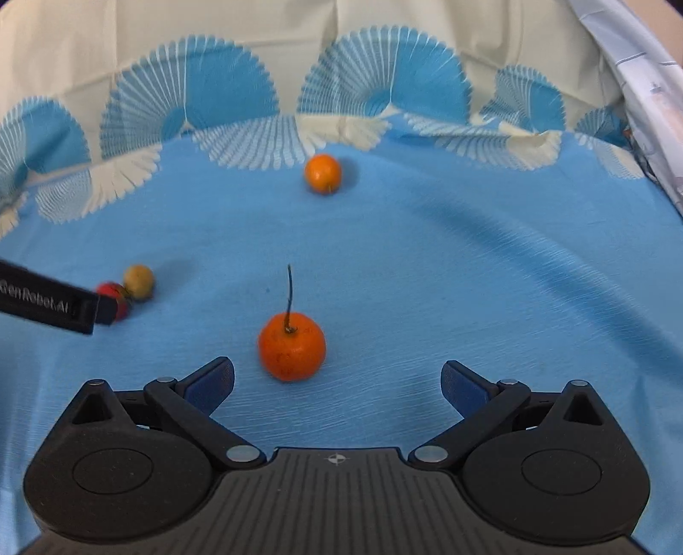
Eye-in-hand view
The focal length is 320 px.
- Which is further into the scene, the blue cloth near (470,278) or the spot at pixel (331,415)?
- The blue cloth near (470,278) is further away.
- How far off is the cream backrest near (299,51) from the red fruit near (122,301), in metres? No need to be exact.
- Just about 0.38 m.
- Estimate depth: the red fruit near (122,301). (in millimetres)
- Somewhere near 195 mm.
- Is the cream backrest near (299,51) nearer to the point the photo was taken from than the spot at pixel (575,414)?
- no
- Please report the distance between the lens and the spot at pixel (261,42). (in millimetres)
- About 330 mm from the camera.
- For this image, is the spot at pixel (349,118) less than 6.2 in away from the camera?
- no
